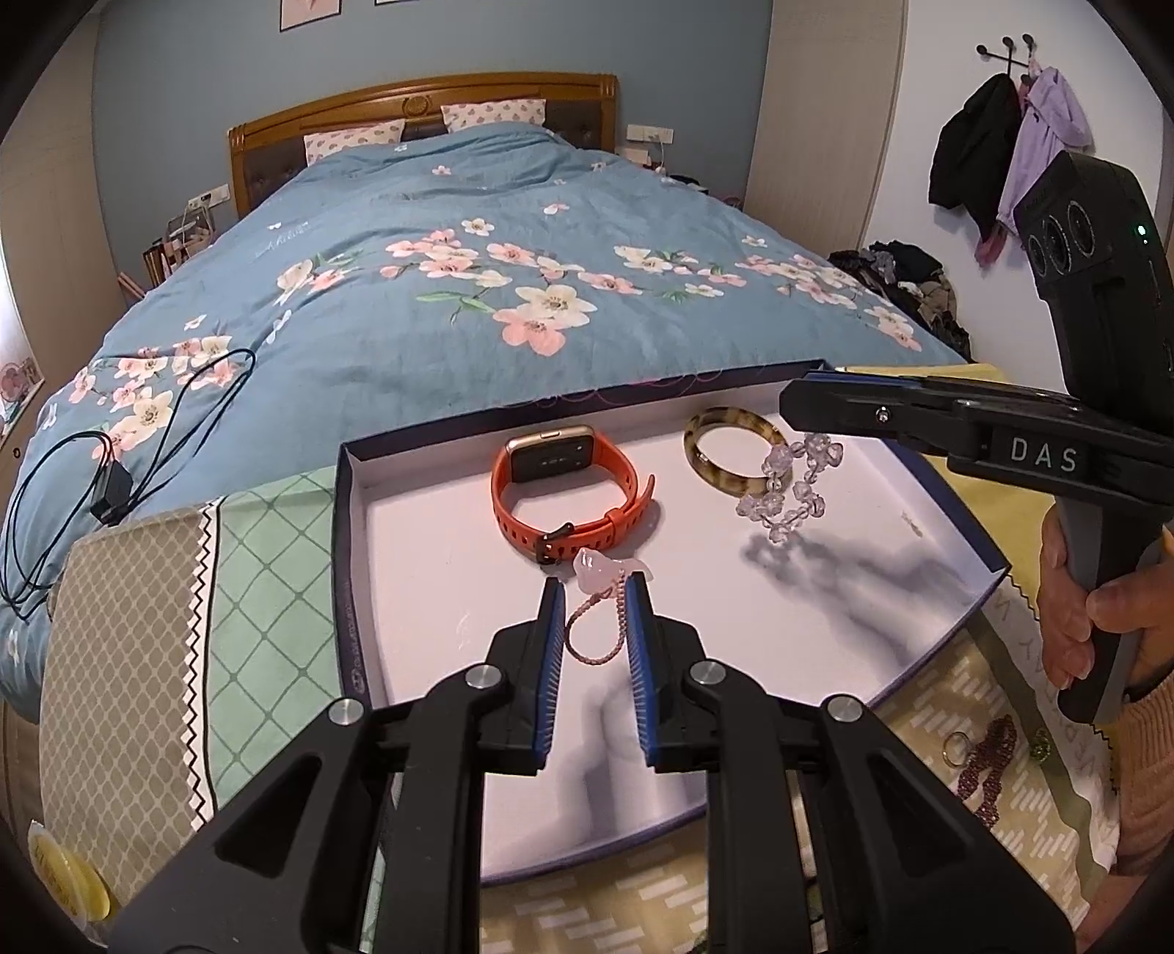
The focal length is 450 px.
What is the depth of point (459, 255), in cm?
56.9
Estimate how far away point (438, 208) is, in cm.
75.7
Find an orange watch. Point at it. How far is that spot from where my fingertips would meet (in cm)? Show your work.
Where the fingertips would meet: at (591, 590), depth ≈ 13.1 cm
Orange watch: at (527, 459), depth ≈ 20.5 cm
Forward = object depth - fingertip depth = 20.5 - 13.1 = 7.4 cm
Right of the fingertips ≈ -2.9 cm
Down from the fingertips ≈ -4.1 cm
Total distance = √(forward² + right² + down²) = √(7.4² + (-2.9)² + (-4.1)²) = 8.9 cm
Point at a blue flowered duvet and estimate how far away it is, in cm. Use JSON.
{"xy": [486, 266], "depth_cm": 53.3}
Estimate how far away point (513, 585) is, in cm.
17.9
